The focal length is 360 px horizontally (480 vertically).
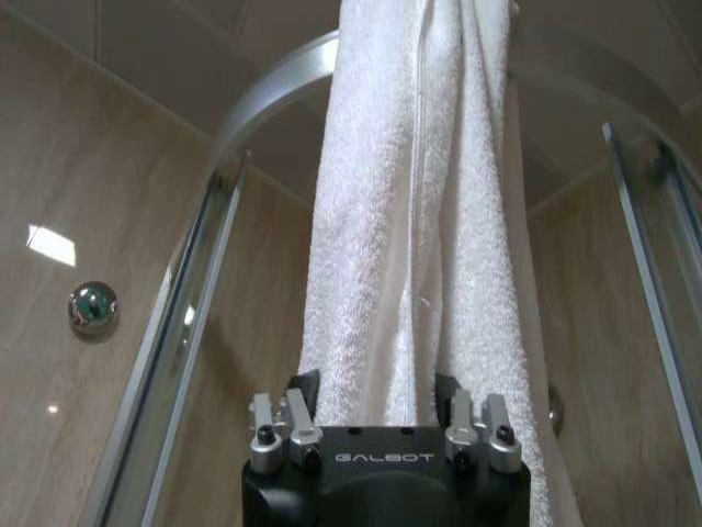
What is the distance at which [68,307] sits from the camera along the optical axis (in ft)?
2.100

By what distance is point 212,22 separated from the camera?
733 mm

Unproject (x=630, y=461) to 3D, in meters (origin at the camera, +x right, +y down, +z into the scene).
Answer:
(0.534, 0.284, 0.692)

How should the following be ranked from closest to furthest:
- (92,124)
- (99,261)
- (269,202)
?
1. (99,261)
2. (92,124)
3. (269,202)

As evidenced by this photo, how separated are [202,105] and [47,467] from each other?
616 mm

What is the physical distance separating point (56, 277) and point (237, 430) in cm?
39.5

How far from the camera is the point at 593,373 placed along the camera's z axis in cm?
77.8

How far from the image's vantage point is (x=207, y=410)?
28.44 inches

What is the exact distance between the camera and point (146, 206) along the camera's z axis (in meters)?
0.771

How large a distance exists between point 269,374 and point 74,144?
1.784ft

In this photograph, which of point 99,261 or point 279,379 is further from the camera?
point 279,379

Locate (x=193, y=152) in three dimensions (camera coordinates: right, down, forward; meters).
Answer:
(-0.397, -0.212, 0.874)

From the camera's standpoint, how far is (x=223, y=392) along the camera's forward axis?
0.746 m

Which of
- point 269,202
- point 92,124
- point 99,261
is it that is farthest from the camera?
point 269,202

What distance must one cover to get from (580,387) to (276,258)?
745mm

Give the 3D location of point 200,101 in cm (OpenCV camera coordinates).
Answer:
(-37.1, -29.6, 85.0)

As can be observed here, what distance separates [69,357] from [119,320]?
3.40 inches

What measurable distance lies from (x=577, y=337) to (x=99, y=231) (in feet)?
3.439

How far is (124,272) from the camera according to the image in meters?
0.708

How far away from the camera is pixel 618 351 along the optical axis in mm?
759

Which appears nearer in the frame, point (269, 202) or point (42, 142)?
point (42, 142)

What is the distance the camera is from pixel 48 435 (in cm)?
58.4
